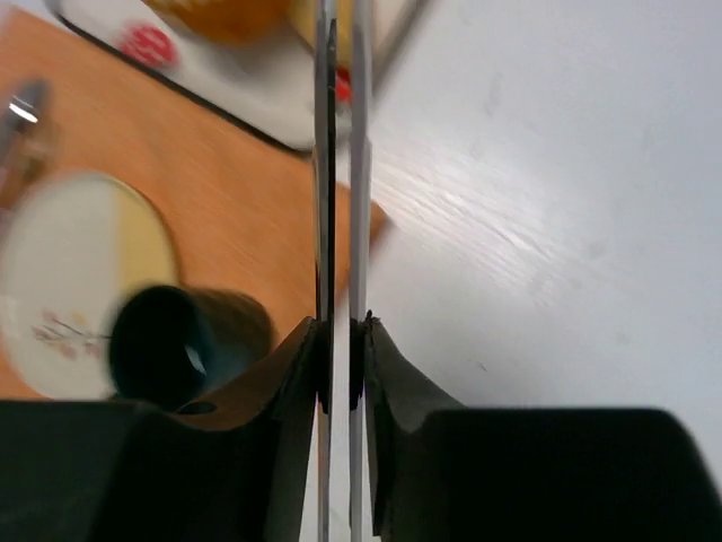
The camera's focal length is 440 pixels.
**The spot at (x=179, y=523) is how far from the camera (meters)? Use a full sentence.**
In this image, the depth of the spot at (x=179, y=523) is roughly 0.040 meters.

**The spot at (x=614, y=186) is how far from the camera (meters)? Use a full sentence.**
In this image, the depth of the spot at (x=614, y=186) is roughly 0.285 meters.

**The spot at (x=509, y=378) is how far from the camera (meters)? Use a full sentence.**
In this image, the depth of the spot at (x=509, y=378) is roughly 0.301 meters.

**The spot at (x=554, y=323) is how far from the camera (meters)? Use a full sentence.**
In this image, the depth of the spot at (x=554, y=323) is roughly 0.294 meters.

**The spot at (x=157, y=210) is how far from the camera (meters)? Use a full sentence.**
In this image, the depth of the spot at (x=157, y=210) is roughly 0.373 meters.

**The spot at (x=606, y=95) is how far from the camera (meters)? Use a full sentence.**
In this image, the depth of the spot at (x=606, y=95) is roughly 0.287 meters.

